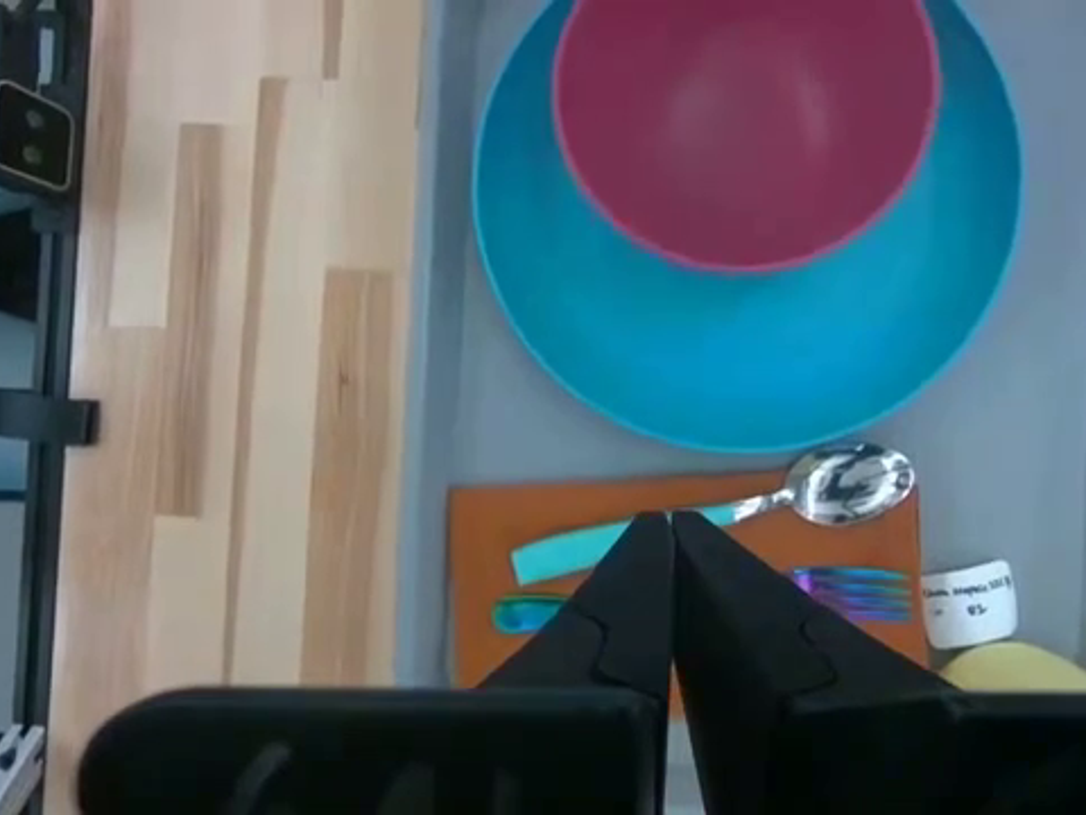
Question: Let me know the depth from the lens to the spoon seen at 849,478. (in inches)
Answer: 13.7in

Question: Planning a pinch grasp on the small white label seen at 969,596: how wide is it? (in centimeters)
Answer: 4.4cm

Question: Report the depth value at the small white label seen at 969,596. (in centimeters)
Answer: 35.5cm

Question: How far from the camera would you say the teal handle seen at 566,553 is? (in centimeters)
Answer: 36.4cm

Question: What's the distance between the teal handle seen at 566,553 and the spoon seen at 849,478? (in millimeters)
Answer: 140mm

